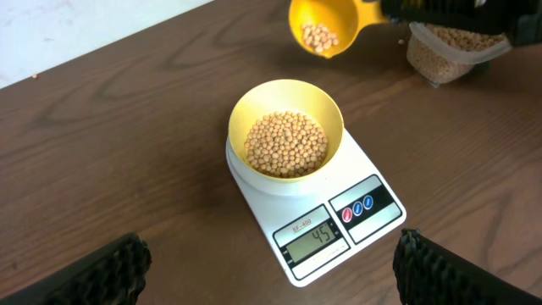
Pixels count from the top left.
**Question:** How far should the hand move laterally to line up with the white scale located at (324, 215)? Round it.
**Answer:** 6 cm right

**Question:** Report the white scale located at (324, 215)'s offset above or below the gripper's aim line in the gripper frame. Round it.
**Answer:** 13 cm down

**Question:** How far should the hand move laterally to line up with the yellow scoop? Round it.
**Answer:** 6 cm right

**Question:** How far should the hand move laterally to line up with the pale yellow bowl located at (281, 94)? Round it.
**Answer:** 1 cm right

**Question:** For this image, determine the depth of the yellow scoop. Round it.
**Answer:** 23 cm

